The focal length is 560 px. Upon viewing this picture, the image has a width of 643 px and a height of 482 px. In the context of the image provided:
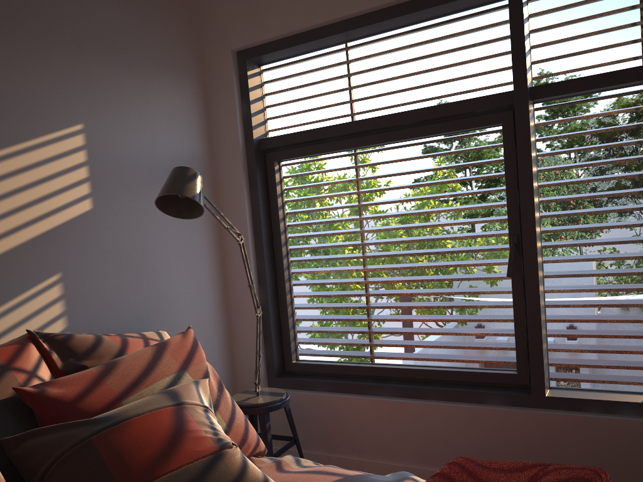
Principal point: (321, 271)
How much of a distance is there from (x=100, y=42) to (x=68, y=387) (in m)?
1.63

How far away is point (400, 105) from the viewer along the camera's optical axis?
284 centimetres

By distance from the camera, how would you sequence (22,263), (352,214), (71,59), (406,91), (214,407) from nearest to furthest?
(214,407)
(22,263)
(71,59)
(406,91)
(352,214)

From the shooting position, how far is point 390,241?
2.94 m

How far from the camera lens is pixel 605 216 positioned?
95.9 inches

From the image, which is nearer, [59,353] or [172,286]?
[59,353]

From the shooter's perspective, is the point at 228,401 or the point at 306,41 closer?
the point at 228,401

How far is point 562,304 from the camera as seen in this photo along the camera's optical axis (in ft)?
8.39

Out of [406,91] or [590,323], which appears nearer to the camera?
[590,323]

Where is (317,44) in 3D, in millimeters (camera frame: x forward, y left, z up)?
(2964, 22, 1209)

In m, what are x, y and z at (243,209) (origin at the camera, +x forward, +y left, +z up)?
(3.17, 0.44, 0.35)

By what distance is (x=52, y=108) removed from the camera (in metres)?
2.34

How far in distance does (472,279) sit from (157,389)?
5.22ft

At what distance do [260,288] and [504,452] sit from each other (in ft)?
5.11

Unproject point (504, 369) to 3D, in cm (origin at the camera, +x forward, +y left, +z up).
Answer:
(272, -89, -48)

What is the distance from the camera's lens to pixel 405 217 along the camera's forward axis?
288 centimetres

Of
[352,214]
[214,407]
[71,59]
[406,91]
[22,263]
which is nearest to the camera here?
[214,407]

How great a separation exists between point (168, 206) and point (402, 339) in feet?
4.61

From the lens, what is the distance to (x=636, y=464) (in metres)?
2.32

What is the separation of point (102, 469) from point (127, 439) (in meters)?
0.11

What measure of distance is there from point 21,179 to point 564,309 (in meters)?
2.40

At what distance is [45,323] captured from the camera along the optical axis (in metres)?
2.27

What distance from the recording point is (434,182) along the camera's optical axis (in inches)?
110
